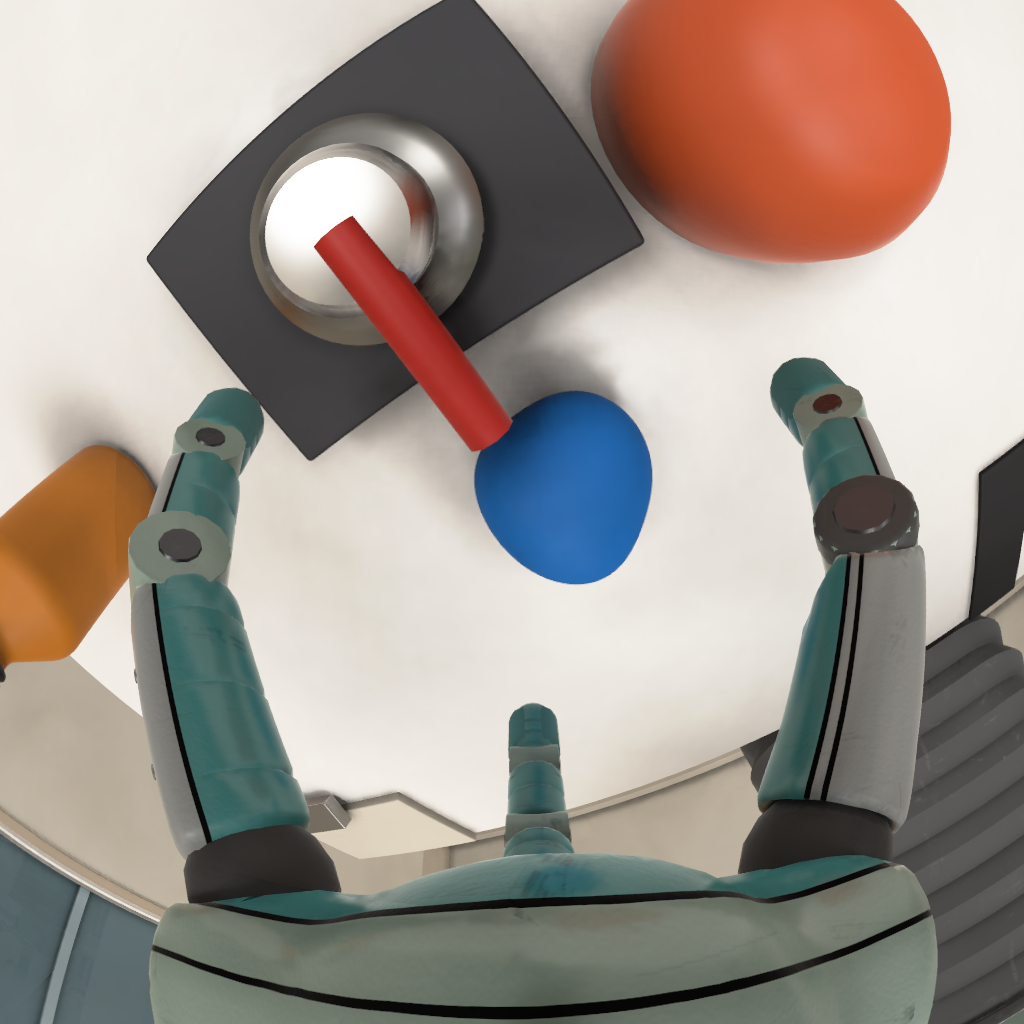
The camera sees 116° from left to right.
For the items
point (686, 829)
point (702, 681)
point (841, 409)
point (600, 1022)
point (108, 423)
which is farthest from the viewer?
point (686, 829)

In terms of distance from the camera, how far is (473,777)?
0.384 metres

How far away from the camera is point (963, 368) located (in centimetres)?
19.6

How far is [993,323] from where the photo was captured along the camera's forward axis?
180 millimetres

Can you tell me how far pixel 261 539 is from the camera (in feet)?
0.824

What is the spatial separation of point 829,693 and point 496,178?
0.159 m

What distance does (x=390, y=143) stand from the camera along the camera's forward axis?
0.387 feet

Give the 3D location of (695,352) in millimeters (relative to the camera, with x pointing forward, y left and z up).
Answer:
(201, -79, 69)

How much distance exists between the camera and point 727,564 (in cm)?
26.4

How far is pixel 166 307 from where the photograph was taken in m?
0.182

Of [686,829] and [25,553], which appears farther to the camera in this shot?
[686,829]

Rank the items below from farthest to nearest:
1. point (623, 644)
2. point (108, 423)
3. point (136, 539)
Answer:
point (623, 644) > point (108, 423) > point (136, 539)

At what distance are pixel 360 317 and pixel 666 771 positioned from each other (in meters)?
0.420

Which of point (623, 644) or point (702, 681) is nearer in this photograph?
point (623, 644)

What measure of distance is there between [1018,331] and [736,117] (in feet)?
0.860

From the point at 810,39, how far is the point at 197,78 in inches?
8.82

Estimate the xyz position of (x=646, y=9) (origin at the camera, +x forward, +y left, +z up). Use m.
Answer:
(0.089, -0.038, 0.143)

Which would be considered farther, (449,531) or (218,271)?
(449,531)

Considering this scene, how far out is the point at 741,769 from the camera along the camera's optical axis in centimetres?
161.8

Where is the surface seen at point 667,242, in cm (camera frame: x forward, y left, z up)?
(17.6, -6.2, 10.8)

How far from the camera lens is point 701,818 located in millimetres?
1560

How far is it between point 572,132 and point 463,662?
27.9 cm

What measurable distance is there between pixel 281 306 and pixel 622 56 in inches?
5.39
